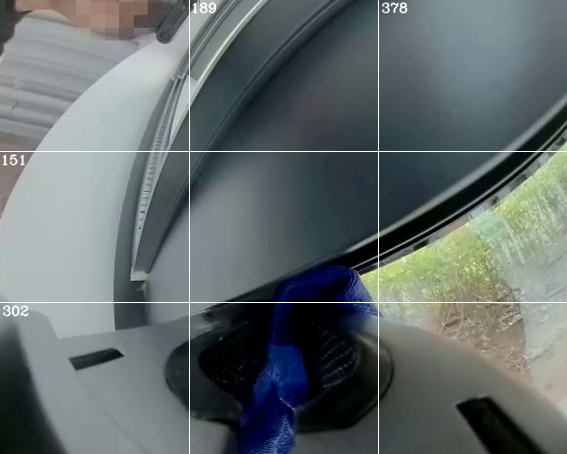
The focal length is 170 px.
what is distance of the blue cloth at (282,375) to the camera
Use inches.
3.5

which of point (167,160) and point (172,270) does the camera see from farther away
point (172,270)

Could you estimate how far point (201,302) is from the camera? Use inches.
4.3

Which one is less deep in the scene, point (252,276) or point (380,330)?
point (380,330)

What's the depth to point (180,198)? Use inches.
4.8

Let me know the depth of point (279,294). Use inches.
3.8

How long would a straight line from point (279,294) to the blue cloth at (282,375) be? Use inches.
2.1

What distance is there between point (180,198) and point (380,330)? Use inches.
5.8

